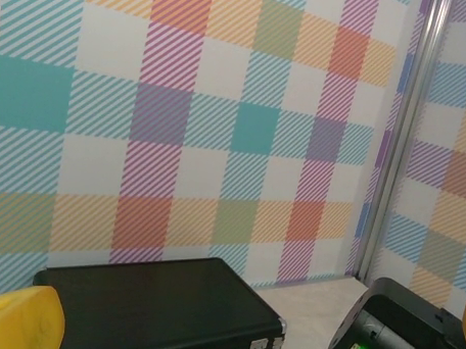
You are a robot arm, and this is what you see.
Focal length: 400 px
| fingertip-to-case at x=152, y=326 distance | 0.443 m |
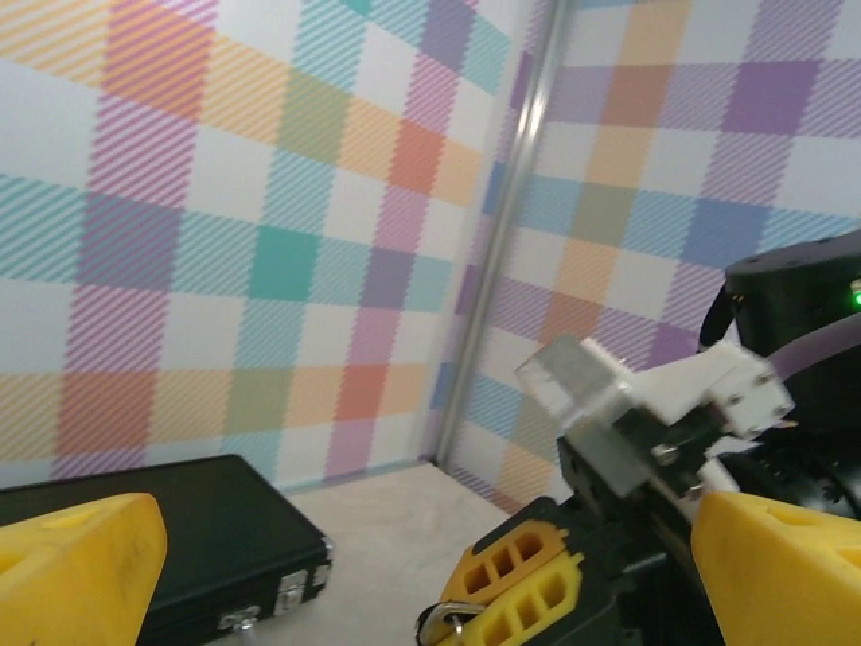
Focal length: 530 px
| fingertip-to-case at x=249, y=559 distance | 0.433 m |
